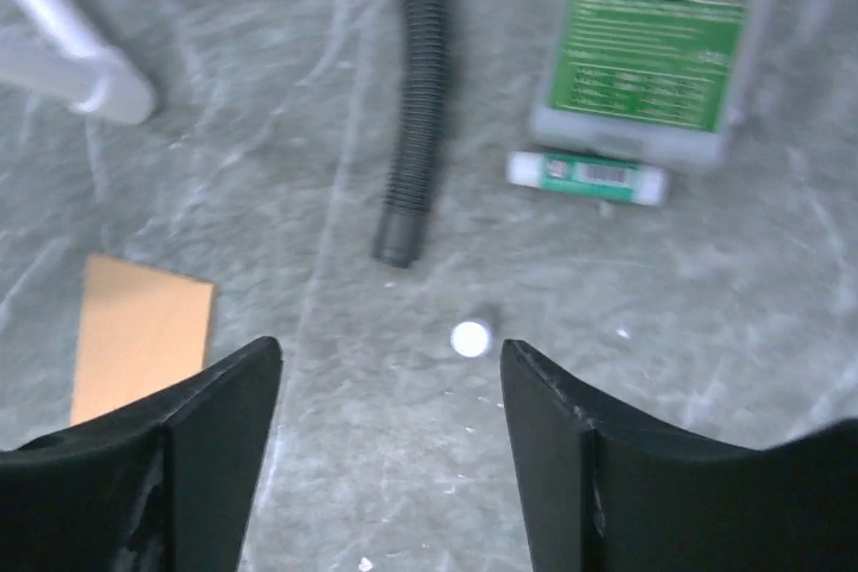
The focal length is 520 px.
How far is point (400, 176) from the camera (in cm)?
28.3
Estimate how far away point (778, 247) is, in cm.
25.8
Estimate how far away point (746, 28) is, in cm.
21.8
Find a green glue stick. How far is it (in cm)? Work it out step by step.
Location: (610, 179)
Edges: (507, 166), (666, 187)
Apparent size = sqrt((666 - 507)^2 + (187 - 166)^2) = 160 px
Actual size ≈ 7.9 cm
Depth = focal length * actual size / apparent size = 520 * 7.9 / 160 = 25.7 cm
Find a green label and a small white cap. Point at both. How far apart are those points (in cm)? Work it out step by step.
Green label: at (648, 54), depth ≈ 22.8 cm
Small white cap: at (470, 334), depth ≈ 28.3 cm
Offset across the image ≈ 14.9 cm
Depth offset = 28.3 - 22.8 = 5.5 cm
Straight-line distance = sqrt(offset across the image^2 + depth offset^2) = sqrt(14.9^2 + 5.5^2) = 15.9 cm
